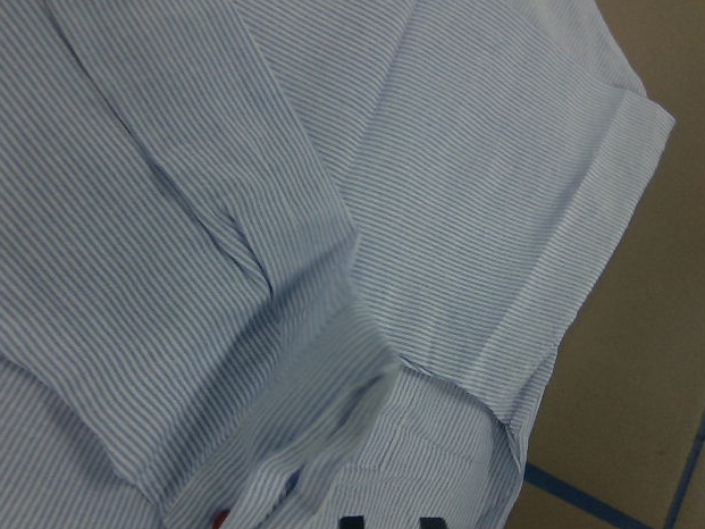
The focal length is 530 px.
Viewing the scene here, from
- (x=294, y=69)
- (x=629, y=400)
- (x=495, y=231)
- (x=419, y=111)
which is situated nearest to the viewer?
(x=294, y=69)

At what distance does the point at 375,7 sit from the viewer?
245 mm

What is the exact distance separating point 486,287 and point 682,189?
18.1 cm

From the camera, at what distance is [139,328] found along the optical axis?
0.202m

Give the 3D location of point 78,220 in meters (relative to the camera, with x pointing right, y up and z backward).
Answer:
(-0.100, 0.016, -0.194)

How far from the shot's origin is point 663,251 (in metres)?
0.342

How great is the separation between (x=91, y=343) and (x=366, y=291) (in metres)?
0.114

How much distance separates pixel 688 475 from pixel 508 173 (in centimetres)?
25.1

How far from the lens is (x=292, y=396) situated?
0.215 metres

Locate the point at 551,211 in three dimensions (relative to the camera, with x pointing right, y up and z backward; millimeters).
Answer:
(110, 29, -291)

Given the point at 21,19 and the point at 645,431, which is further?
the point at 645,431

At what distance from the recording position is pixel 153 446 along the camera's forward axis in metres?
0.203

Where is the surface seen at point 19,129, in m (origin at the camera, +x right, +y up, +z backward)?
(-0.117, 0.047, -0.186)

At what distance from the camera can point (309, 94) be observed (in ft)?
0.763

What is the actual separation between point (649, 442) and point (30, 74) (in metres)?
0.386

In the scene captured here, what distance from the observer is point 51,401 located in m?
0.191

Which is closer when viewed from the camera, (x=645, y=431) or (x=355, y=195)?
(x=355, y=195)

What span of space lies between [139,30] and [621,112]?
27.0 centimetres

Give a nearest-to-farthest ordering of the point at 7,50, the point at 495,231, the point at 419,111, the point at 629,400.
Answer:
the point at 7,50, the point at 419,111, the point at 495,231, the point at 629,400

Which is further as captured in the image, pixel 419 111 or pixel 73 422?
pixel 419 111

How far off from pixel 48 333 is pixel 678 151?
375 millimetres

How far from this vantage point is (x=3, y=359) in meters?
0.185

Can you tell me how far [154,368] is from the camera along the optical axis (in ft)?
0.670
